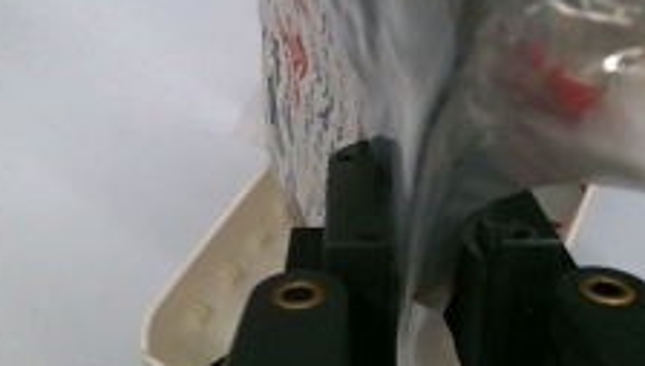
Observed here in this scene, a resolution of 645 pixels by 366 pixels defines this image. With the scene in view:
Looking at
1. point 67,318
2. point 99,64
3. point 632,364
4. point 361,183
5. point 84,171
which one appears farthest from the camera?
point 99,64

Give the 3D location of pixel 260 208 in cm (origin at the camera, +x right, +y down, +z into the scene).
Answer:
(-3.1, 1.3, 33.0)

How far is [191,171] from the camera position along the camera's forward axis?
372mm

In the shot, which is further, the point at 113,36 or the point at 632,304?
the point at 113,36

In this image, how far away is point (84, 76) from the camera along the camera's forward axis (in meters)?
0.398

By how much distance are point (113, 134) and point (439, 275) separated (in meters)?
0.325

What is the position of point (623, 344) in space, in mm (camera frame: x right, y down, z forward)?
(30, 16, 62)

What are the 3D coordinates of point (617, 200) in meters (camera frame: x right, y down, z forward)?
(0.189, 0.011, 0.391)

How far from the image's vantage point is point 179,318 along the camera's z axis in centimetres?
30.3

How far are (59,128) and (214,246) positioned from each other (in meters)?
0.143

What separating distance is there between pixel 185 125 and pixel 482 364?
0.329 metres

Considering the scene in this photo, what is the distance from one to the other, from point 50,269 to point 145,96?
0.118 meters

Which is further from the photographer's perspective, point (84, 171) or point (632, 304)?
point (84, 171)

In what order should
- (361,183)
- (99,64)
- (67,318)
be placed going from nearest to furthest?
(361,183) < (67,318) < (99,64)

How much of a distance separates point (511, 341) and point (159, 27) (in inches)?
15.27

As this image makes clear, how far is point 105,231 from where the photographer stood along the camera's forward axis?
13.76 inches

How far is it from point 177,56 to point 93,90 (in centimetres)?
5.6

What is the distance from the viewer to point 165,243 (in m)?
0.349

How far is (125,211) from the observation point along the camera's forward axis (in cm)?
35.7

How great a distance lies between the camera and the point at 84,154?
0.371m

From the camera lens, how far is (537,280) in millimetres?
76

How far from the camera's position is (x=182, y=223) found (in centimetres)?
35.6
